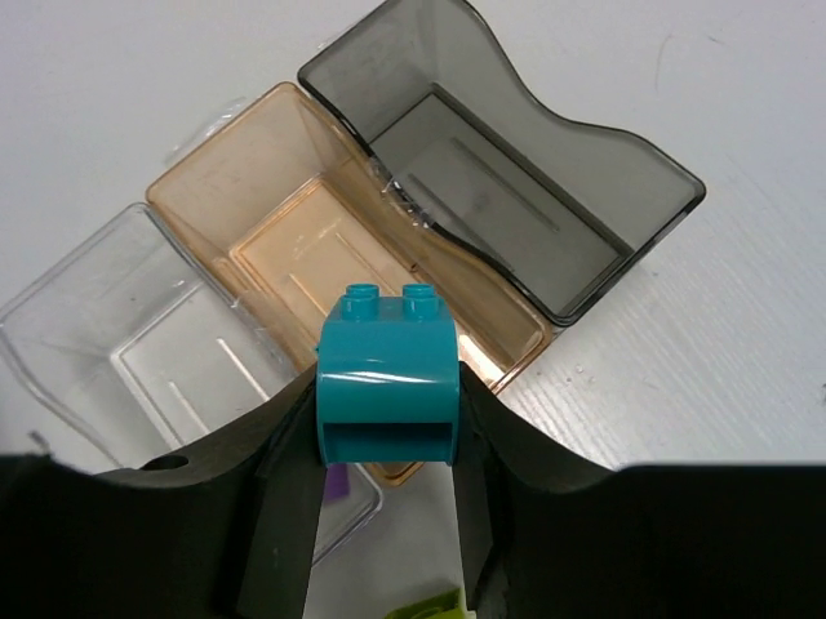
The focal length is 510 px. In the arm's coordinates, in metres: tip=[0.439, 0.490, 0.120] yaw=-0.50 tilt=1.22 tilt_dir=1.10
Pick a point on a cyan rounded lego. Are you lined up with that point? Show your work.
Cyan rounded lego: pixel (387, 374)
Spot straight below the gripper: (392, 373)
Error right in the image ≈ 0.003 m
Error up in the image ≈ -0.008 m
Image right, in the arm's axes = (cos(yaw), sin(yaw)) = (cos(-0.50), sin(-0.50)) = (0.878, -0.479)
Image up, in the arm's axes = (-sin(yaw), cos(yaw)) = (0.479, 0.878)
Move = error right × image right + error up × image up = 0.003 × (0.878, -0.479) + (-0.008) × (0.479, 0.878) = (-0.001, -0.008) m
New position = tip + move = (0.439, 0.490) + (-0.001, -0.008) = (0.438, 0.482) m
Length of the move = √((-0.001)² + (-0.008)²) = 0.008 m
Lined up (within 0.02 m)? 0.008 < 0.02, so yes
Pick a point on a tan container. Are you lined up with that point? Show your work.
Tan container: pixel (297, 219)
Spot straight below the gripper: (392, 373)
Error right in the image ≈ -0.064 m
Error up in the image ≈ 0.105 m
Image right, in the arm's axes = (cos(yaw), sin(yaw)) = (cos(-0.50), sin(-0.50)) = (0.878, -0.479)
Image up, in the arm's axes = (-sin(yaw), cos(yaw)) = (0.479, 0.878)
Move = error right × image right + error up × image up = -0.064 × (0.878, -0.479) + 0.105 × (0.479, 0.878) = (-0.006, 0.123) m
New position = tip + move = (0.439, 0.490) + (-0.006, 0.123) = (0.433, 0.613) m
Length of the move = √((-0.006)² + 0.123²) = 0.123 m
Lined up (within 0.02 m)? 0.123 ≥ 0.02, so no
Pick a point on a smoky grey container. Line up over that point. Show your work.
Smoky grey container: pixel (542, 194)
Spot straight below the gripper: (392, 373)
Error right in the image ≈ 0.066 m
Error up in the image ≈ 0.115 m
Image right, in the arm's axes = (cos(yaw), sin(yaw)) = (cos(-0.50), sin(-0.50)) = (0.878, -0.479)
Image up, in the arm's axes = (-sin(yaw), cos(yaw)) = (0.479, 0.878)
Move = error right × image right + error up × image up = 0.066 × (0.878, -0.479) + 0.115 × (0.479, 0.878) = (0.113, 0.069) m
New position = tip + move = (0.439, 0.490) + (0.113, 0.069) = (0.552, 0.559) m
Length of the move = √(0.113² + 0.069²) = 0.132 m
Lined up before moving (within 0.02 m)? 0.132 ≥ 0.02, so no
